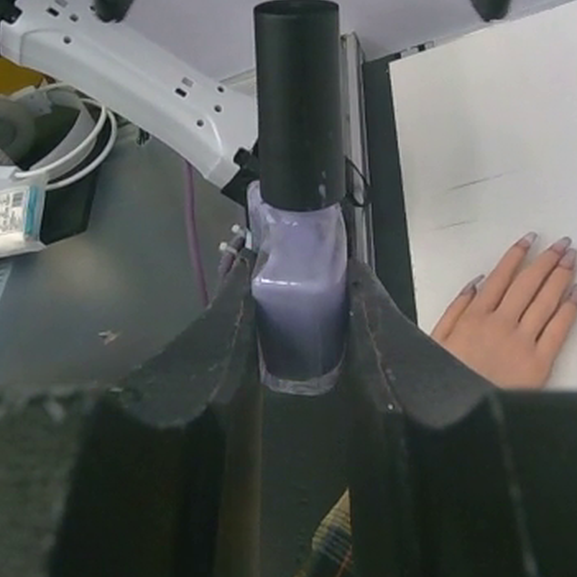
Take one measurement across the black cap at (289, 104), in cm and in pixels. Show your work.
True size ≈ 1.4 cm
Edges: (258, 106), (341, 103)
Apparent size = √((341 − 258)² + (106 − 103)²) = 83 px
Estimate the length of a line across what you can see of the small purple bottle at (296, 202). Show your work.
True size ≈ 6.8 cm
Edges: (292, 0), (301, 393)
Apparent size = √((301 − 292)² + (393 − 0)²) = 393 px
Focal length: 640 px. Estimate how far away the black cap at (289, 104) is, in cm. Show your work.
Depth = focal length × true size ÷ apparent size = 640 × 1.4 ÷ 83 = 10.8 cm
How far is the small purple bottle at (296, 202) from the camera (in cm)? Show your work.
Depth = focal length × true size ÷ apparent size = 640 × 6.8 ÷ 393 = 11.1 cm
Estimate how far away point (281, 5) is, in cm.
10.2
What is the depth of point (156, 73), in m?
0.47
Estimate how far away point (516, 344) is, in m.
0.44
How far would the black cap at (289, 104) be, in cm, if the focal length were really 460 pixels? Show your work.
Depth = focal length × true size ÷ apparent size = 460 × 1.4 ÷ 83 = 7.8 cm
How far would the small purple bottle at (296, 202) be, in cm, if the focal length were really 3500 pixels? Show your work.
Depth = focal length × true size ÷ apparent size = 3500 × 6.8 ÷ 393 = 60.6 cm
